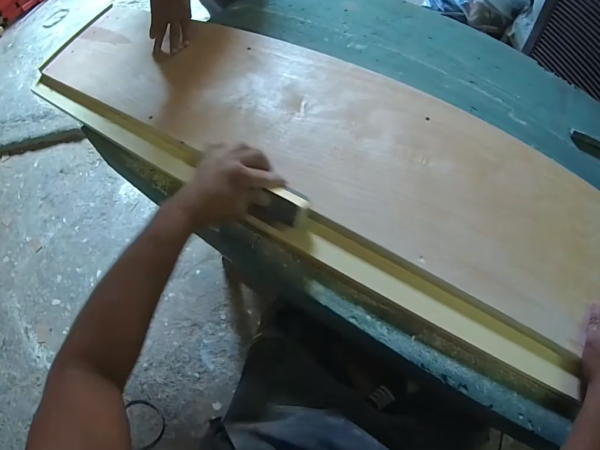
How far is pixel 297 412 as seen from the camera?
0.497 metres

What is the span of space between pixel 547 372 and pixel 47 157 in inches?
81.70

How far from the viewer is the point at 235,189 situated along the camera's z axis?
45.2 centimetres

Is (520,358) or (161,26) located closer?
(520,358)

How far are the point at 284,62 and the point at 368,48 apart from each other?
8.52 inches

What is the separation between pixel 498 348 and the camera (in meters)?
0.429

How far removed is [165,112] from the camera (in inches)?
23.85

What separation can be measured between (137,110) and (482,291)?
0.666 meters

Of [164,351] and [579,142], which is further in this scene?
[164,351]

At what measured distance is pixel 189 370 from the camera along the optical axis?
41.78 inches

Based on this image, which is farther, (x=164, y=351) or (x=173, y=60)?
(x=164, y=351)

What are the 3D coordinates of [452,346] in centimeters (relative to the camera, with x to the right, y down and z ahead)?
(21.3, 17.0, 45.0)

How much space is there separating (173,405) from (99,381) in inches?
33.20

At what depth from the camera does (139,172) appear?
0.604 metres

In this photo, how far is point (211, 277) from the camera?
1209 mm

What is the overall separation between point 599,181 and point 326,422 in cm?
66.4

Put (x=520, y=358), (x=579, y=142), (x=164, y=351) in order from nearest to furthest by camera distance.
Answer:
(x=520, y=358) → (x=579, y=142) → (x=164, y=351)

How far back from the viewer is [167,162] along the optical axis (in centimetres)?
57.9

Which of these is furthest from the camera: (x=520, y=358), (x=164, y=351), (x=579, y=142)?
(x=164, y=351)

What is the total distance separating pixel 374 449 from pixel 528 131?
25.10 inches

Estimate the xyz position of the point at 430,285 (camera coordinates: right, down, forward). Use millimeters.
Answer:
(177, 81, 458)

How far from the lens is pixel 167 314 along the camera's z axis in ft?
3.740

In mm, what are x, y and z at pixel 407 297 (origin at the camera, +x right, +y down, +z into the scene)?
(145, 98, 466)
